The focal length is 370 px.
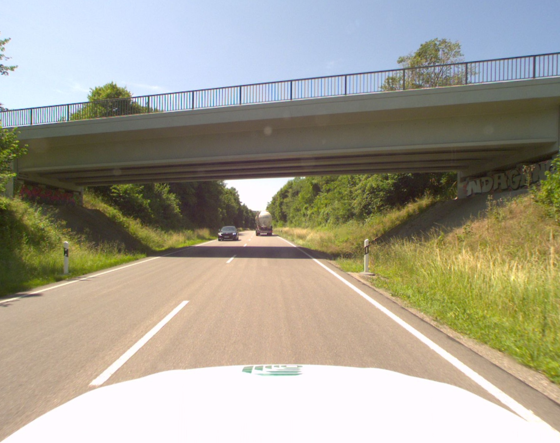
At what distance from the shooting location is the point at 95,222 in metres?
26.7

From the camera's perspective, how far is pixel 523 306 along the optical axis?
6815 mm

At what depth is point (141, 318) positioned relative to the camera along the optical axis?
616cm

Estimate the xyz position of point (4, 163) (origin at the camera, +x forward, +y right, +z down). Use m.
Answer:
(17.42, -13.22, -2.73)

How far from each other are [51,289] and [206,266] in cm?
576

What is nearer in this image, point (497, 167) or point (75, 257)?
point (75, 257)

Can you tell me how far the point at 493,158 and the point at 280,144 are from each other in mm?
11717

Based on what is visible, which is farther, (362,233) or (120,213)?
(120,213)

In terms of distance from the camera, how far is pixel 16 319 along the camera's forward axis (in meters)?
5.97

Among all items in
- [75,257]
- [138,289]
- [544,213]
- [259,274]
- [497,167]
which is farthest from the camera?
[497,167]

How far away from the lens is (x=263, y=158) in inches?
759

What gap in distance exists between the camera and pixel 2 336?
16.7 feet

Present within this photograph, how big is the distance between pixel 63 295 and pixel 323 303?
5.85 meters

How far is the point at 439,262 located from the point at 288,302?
182 inches

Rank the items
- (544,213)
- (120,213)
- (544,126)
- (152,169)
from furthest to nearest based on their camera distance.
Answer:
(120,213), (152,169), (544,126), (544,213)

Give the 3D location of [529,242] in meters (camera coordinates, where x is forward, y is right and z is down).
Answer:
(10.71, 6.97, 0.57)

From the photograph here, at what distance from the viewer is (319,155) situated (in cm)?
1883

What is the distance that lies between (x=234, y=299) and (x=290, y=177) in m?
18.9

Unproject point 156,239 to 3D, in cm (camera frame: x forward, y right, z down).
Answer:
(3105, -1045, 151)

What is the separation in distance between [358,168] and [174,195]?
34241 mm

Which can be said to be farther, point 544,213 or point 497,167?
point 497,167

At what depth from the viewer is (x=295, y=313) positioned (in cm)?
650

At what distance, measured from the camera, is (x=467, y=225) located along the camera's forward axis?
14.8m
